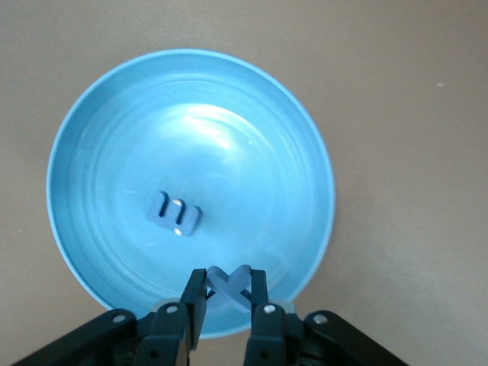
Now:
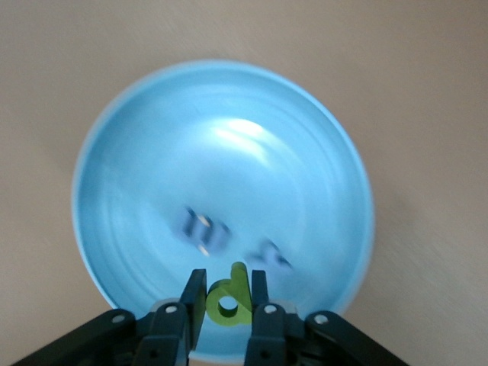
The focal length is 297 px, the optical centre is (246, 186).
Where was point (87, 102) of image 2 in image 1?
[58, 88]
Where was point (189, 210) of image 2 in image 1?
[164, 193]
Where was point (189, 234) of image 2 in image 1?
[164, 217]
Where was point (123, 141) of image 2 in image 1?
[96, 127]
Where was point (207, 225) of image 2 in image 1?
[180, 207]
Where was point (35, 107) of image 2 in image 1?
[2, 93]
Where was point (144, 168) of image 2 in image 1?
[117, 154]
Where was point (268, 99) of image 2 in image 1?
[237, 85]
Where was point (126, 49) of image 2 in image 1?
[96, 36]
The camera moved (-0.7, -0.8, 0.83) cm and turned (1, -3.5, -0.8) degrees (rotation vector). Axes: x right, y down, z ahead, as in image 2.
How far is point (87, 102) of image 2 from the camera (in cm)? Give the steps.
Same point in image 1: (58, 88)
Lens distortion: small
Corrected for the turn = (58, 88) rotated by (-1, 3.5, 0.8) degrees = (85, 95)
Shift in y = 95 - 102 = -7 px, too small to triangulate
Depth: about 22.0 cm
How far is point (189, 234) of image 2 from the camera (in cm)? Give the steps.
Same point in image 1: (164, 217)
Lens distortion: small
Corrected for the turn = (164, 217) rotated by (-1, 3.5, 0.8) degrees = (183, 221)
Shift in y = 221 - 234 = -13 px
Pixels from centre = 221 - 186 = 35 px
Depth = (focal length * move down - pixels from centre * move ahead) / shift = (297 * (-0.8) - 35 * 0.83) / (-13) = (-237.6 - 29.05) / (-13) = -266.65 / (-13) = 20.5 cm
